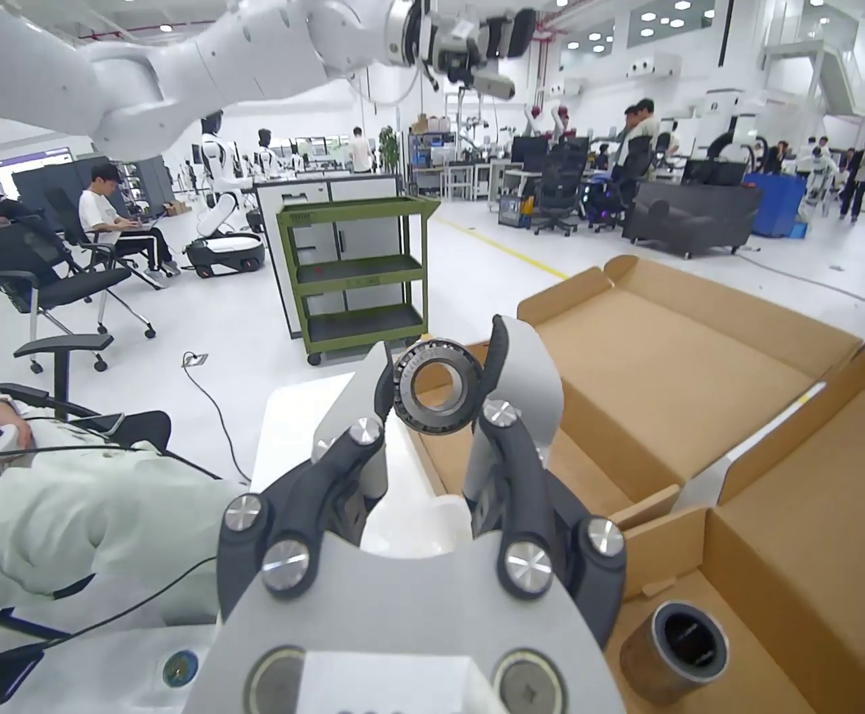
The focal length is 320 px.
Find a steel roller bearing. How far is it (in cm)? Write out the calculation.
Pixel: (449, 417)
Edge pixels: (438, 339), (438, 434)
Apparent span = 434 - 339 = 95 px
Actual span ≈ 3.6 cm
Distance from the camera = focal length × actual span / apparent span = 320 × 3.6 / 95 = 12.1 cm
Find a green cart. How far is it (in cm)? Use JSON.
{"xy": [349, 328], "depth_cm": 169.5}
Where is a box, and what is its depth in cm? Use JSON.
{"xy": [674, 365], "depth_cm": 39.4}
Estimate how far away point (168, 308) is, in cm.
231.4
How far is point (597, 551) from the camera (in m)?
0.06
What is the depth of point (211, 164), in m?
2.53
